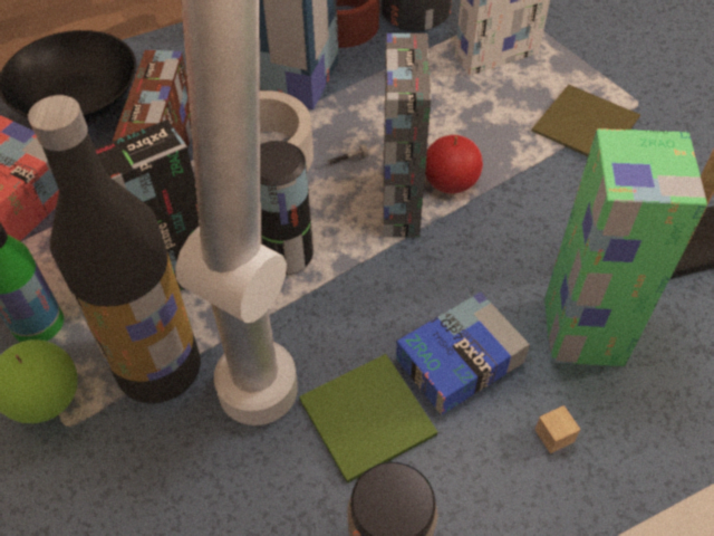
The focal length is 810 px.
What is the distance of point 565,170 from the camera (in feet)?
2.84

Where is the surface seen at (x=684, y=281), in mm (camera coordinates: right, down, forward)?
(313, 13, 777)

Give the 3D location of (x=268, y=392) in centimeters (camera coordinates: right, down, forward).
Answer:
(-7.3, 10.3, 67.2)

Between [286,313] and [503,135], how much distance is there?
325mm

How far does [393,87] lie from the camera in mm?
674

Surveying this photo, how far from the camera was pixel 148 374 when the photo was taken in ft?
2.18

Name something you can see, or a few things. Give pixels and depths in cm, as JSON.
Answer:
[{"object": "tile", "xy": [367, 417], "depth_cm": 68.8}, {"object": "box", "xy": [461, 352], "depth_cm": 69.7}, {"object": "bowl", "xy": [69, 72], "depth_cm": 96.1}]

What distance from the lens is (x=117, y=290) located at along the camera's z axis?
57.0 centimetres

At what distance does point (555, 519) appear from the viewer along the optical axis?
641 mm

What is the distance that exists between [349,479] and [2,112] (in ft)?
1.96

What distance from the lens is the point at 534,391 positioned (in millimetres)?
709

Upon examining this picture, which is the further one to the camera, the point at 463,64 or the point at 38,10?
the point at 38,10

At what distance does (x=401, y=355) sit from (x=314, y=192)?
22.2 cm

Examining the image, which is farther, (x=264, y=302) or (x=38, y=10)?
(x=38, y=10)

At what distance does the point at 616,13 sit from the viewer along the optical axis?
1026 mm

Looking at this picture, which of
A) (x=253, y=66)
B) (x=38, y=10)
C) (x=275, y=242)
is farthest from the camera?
(x=38, y=10)

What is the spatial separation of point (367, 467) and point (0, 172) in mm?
458

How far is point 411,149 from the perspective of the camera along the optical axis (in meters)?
0.71
